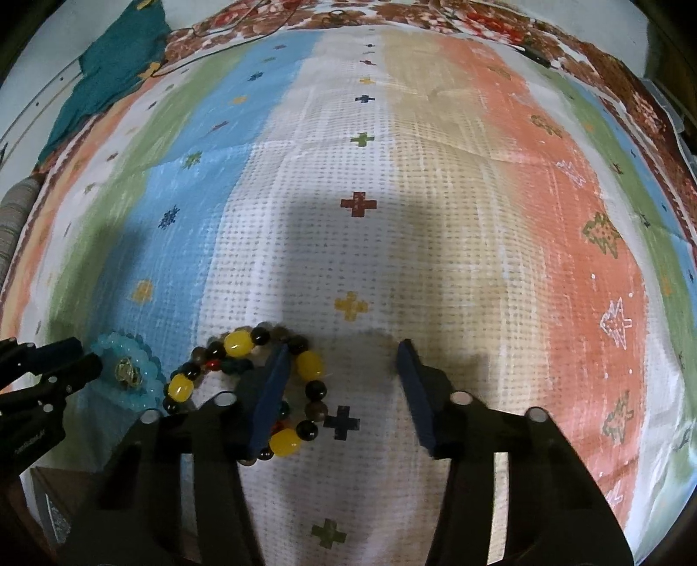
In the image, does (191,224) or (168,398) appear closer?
(168,398)

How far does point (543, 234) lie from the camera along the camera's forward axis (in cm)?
13.8

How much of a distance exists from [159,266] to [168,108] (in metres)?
0.28

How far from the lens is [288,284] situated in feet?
0.45

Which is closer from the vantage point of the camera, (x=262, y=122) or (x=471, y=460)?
(x=471, y=460)

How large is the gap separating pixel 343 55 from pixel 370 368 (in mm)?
368

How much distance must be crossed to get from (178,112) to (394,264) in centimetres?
33.4

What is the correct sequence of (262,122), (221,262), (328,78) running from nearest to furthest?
(221,262) → (262,122) → (328,78)

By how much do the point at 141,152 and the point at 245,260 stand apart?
236mm

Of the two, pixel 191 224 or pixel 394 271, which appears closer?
pixel 394 271

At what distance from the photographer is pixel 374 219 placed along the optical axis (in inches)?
5.73

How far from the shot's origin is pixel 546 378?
10.8 cm

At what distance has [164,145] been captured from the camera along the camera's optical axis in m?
0.21

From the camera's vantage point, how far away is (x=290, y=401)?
11.3 cm

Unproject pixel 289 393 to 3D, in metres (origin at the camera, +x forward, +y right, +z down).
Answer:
(0.115, -0.027, 0.050)

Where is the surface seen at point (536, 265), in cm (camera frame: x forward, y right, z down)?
(13.1, 11.2, -1.1)

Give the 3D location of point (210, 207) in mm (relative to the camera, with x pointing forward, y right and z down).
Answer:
(162, -95, -54)

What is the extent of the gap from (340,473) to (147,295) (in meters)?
0.16

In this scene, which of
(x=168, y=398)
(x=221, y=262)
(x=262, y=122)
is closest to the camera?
(x=168, y=398)

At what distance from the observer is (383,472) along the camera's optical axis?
3.82 inches

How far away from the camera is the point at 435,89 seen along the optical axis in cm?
21.0

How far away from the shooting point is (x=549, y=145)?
0.570 ft

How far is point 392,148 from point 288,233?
9.3 cm
